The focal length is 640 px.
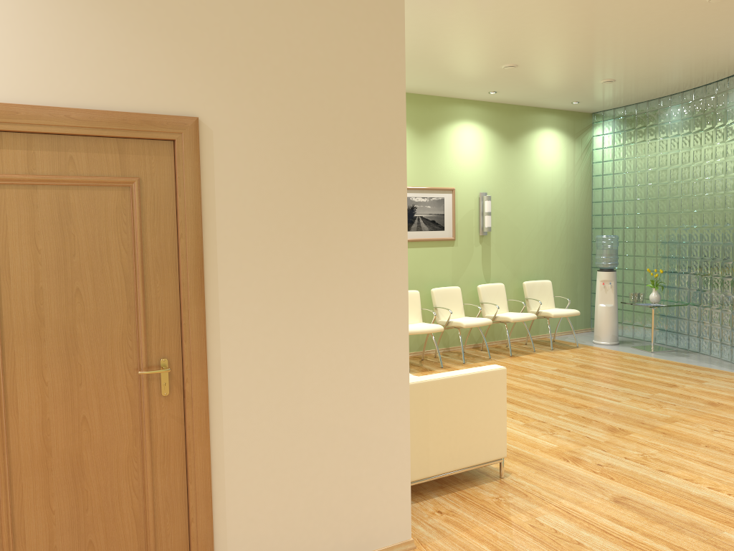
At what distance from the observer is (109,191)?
2.48m

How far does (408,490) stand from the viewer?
327cm

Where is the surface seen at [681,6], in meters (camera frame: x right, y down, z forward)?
(2.46, -2.11, 4.98)

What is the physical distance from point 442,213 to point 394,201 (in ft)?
17.4

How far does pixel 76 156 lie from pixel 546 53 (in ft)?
16.8

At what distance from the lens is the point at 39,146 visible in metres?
2.35

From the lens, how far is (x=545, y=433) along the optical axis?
507cm

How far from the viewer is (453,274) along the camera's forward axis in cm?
850

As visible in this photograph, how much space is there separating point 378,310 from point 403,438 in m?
0.68

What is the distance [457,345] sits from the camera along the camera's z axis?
8604 mm

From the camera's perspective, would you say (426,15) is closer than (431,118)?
Yes

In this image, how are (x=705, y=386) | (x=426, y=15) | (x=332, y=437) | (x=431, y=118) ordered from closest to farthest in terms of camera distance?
(x=332, y=437)
(x=426, y=15)
(x=705, y=386)
(x=431, y=118)

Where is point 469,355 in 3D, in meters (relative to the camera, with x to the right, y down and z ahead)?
(1.33, 1.03, 8.22)

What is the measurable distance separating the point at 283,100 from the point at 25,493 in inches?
74.1

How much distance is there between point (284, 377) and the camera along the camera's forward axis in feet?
9.45

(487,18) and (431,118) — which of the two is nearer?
(487,18)

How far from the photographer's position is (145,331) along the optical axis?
257 cm

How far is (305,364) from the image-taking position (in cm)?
293

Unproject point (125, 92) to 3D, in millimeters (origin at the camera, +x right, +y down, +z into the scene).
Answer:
(-940, -711, 2478)

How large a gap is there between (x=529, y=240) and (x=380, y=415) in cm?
654

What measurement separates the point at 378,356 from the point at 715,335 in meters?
6.31

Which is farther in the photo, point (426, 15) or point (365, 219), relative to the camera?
point (426, 15)

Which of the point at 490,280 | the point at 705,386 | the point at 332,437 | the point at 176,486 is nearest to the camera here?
the point at 176,486
